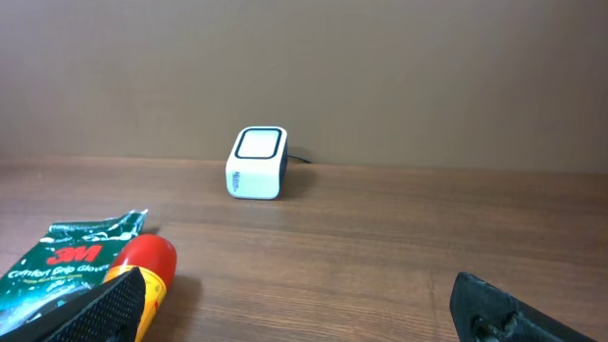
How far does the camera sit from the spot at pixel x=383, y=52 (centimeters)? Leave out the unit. 53.9
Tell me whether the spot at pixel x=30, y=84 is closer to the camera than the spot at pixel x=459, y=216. No.
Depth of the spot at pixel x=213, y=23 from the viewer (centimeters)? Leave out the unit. 56.5
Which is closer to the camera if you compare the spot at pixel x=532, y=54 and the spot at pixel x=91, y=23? spot at pixel x=532, y=54
